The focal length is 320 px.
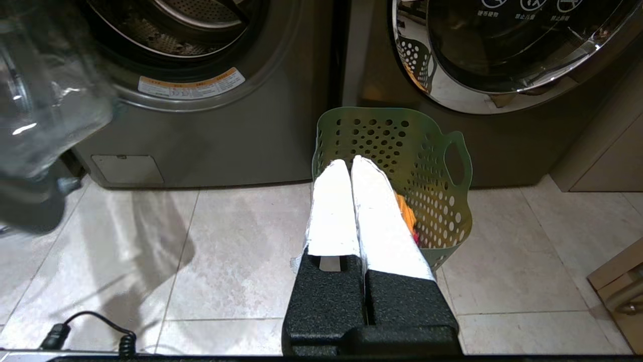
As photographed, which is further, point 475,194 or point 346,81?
point 475,194

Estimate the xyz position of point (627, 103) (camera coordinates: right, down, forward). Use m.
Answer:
(0.779, -0.189, 0.815)

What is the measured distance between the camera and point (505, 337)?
2.445 feet

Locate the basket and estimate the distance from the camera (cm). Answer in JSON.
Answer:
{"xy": [396, 141], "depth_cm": 83.9}

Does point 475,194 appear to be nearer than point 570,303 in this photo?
No

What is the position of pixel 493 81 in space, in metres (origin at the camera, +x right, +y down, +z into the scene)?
(0.400, -0.227, 0.754)

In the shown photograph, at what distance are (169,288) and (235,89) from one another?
50.8cm

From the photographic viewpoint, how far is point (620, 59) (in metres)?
0.730

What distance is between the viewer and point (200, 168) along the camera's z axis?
92.3 cm

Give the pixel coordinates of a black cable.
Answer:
(56, 337)

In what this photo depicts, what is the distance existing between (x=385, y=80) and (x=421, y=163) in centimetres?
22.8

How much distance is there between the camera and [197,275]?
808 millimetres

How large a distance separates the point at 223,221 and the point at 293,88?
1.394 feet

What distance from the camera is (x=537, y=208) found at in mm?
1006

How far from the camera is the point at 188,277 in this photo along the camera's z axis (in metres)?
0.803

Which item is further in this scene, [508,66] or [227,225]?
[227,225]

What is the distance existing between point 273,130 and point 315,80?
179 millimetres

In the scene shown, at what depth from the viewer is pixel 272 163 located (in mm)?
944

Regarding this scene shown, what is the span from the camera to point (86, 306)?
74.6 centimetres
